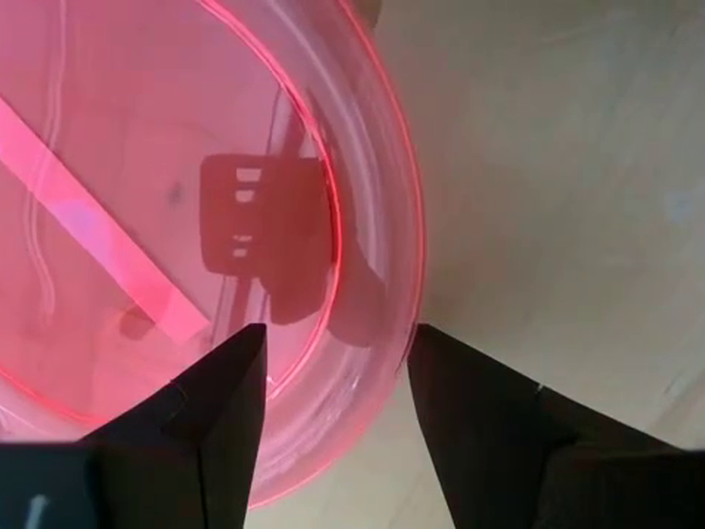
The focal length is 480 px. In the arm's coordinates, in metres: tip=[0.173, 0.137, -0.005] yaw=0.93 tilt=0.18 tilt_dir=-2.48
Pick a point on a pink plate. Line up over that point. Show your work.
Pink plate: at (119, 221)
Where the gripper would land: (344, 347)
Gap right in the picture ≈ -0.053 m
Gap up in the picture ≈ 0.029 m
Picture right, in the arm's axes = (cos(yaw), sin(yaw)) = (cos(0.93), sin(0.93)) = (0.598, 0.802)
Picture up, in the arm's axes = (-sin(yaw), cos(yaw)) = (-0.802, 0.598)
Move = gap right · picture right + gap up · picture up = -0.053 · (0.598, 0.802) + 0.029 · (-0.802, 0.598) = (-0.055, -0.025) m
New position = tip + move = (0.173, 0.137) + (-0.055, -0.025) = (0.118, 0.112) m
Length of the move = √((-0.055)² + (-0.025)²) = 0.060 m
Already lined up (within 0.02 m)? 0.060 ≥ 0.02, so no
